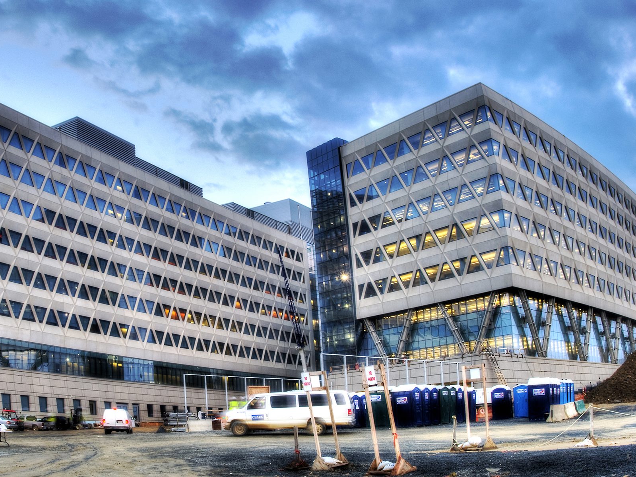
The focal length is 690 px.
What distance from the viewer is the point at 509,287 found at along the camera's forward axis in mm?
67527

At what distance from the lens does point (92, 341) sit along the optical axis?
70354 millimetres

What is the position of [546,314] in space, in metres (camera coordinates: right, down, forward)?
(23.86, 7.94, 72.87)

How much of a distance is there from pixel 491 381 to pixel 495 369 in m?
1.25

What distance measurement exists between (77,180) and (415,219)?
118ft

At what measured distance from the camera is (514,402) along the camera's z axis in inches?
1719

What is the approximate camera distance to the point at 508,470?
52.6 ft

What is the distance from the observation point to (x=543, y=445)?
22492 mm

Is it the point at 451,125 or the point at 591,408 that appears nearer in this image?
the point at 591,408

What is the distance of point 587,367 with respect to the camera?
77.1 metres

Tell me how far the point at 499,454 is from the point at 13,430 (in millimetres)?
46182

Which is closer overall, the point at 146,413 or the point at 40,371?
the point at 40,371

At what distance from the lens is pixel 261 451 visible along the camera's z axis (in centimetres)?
2505

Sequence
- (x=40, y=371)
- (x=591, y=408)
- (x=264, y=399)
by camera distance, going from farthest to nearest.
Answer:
(x=40, y=371) > (x=264, y=399) > (x=591, y=408)

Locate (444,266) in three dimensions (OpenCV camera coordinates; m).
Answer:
(13.13, 2.86, 72.24)

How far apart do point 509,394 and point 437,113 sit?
3728 cm

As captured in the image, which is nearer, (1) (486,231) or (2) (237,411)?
(2) (237,411)

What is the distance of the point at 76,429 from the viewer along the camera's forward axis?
59.2m

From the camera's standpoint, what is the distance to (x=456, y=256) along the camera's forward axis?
71138 millimetres

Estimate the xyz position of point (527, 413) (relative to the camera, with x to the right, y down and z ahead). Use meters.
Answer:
(12.94, 10.78, 43.08)

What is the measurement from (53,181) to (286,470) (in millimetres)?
58366

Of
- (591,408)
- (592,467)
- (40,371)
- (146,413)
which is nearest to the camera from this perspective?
(592,467)

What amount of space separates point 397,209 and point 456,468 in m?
60.1
